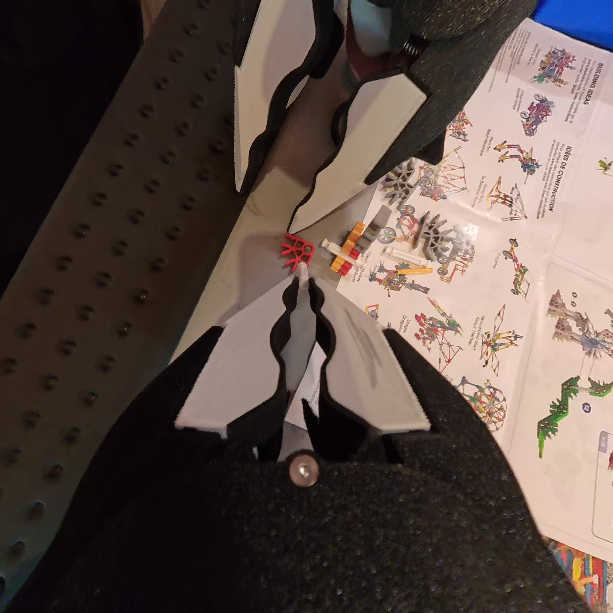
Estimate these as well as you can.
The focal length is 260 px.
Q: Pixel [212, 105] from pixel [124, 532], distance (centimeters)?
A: 21.4
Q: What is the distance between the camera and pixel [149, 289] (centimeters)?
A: 15.7
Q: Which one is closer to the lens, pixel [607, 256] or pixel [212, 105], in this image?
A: pixel [212, 105]
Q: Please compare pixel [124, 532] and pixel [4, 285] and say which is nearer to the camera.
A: pixel [124, 532]
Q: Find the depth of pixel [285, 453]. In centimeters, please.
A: 17.5
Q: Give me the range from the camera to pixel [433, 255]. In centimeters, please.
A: 18.7
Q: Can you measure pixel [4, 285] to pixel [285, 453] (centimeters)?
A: 21.5
